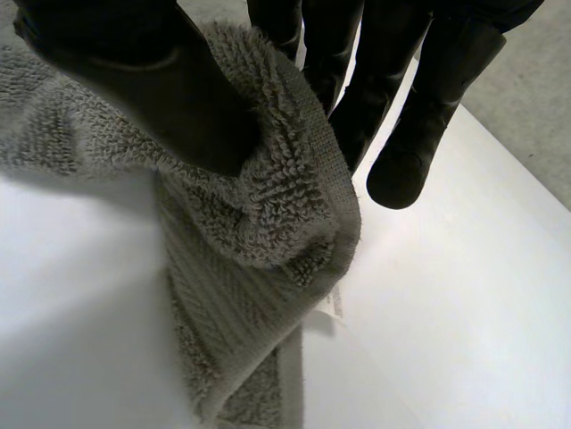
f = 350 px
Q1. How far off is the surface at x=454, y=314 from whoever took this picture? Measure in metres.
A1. 0.240 m

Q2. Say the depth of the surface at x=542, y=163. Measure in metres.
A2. 0.557 m

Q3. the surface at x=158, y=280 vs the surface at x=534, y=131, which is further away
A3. The surface at x=534, y=131

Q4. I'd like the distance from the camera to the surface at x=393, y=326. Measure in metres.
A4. 0.207 m

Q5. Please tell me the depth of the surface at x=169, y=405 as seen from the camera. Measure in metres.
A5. 0.128 m

